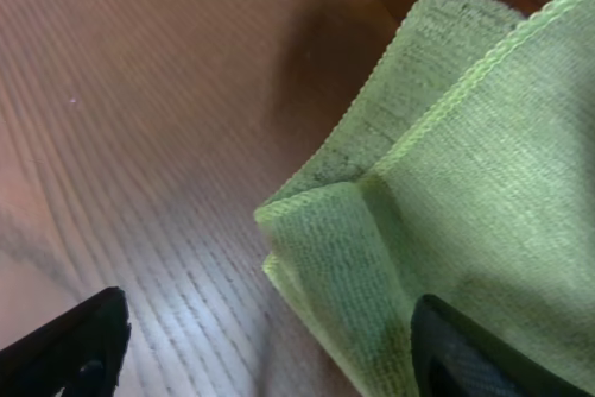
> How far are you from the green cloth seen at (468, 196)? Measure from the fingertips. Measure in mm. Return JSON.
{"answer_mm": 66}
